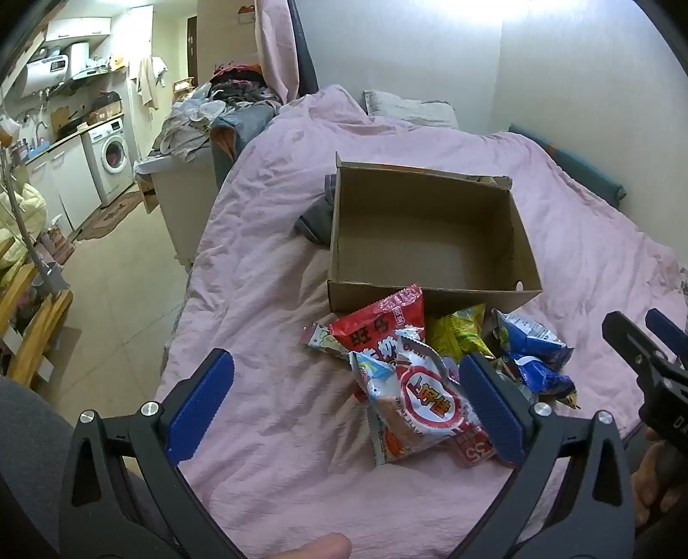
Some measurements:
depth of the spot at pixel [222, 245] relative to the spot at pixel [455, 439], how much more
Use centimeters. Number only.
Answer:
20.5
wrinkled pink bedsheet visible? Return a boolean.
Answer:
true
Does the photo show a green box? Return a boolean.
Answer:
false
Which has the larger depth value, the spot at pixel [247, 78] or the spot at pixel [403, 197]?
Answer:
spot at pixel [247, 78]
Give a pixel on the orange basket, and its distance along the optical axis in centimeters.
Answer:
no orange basket in this image
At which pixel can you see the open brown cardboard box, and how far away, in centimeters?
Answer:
[430, 241], 42.2 centimeters
